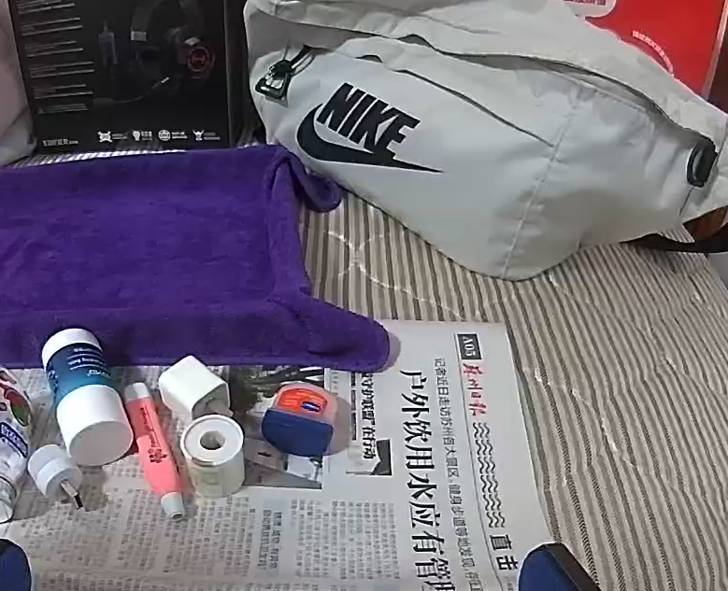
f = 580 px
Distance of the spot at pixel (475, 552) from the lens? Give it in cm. approx. 24.8 cm
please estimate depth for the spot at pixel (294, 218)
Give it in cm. approx. 39.9 cm
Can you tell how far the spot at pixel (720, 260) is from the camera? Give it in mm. approx. 511 mm
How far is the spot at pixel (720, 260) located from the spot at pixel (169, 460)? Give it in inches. approx. 21.3 in
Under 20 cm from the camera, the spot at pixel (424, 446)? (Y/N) N
